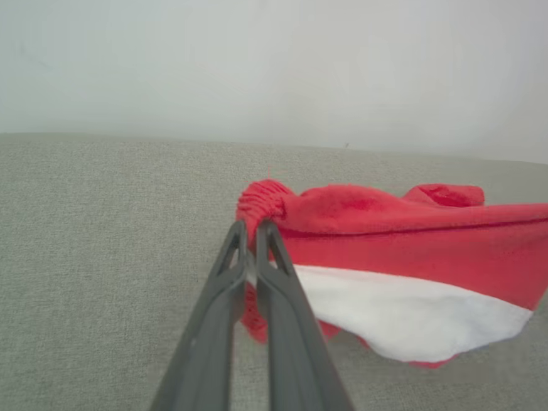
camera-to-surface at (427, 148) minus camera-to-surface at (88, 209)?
45.0 centimetres
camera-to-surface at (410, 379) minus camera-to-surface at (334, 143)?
-40.7 centimetres
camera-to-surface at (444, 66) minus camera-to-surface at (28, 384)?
39.8 centimetres
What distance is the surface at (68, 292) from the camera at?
20.4 centimetres
